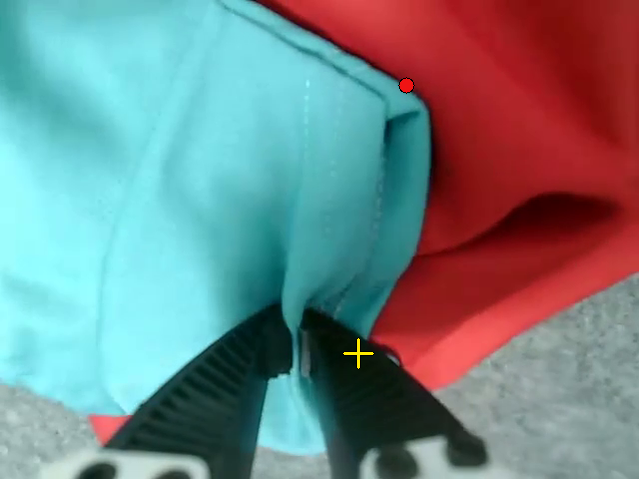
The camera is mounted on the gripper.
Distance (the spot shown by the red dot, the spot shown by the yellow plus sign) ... 2.4 in
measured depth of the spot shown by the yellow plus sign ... 4.2 in
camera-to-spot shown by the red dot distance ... 3.6 in
